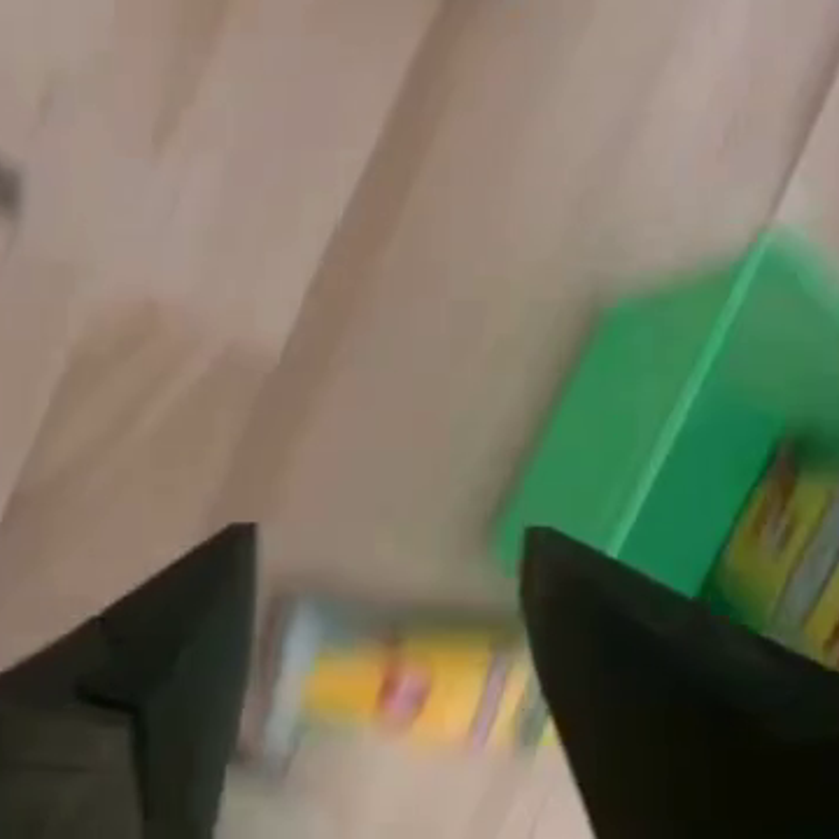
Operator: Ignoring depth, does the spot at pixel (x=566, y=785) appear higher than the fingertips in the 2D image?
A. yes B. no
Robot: B
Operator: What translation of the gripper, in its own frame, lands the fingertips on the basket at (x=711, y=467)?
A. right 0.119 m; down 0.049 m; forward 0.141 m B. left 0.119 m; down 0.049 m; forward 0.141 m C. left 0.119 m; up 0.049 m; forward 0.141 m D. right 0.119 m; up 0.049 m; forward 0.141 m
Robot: A
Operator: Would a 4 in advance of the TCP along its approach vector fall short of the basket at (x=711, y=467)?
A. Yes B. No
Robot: A
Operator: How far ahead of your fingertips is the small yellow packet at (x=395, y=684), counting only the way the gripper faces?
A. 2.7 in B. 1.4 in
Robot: A
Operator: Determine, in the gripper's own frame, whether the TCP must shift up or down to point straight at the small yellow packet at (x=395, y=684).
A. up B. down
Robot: B
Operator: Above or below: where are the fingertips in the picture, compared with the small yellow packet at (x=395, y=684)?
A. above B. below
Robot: A
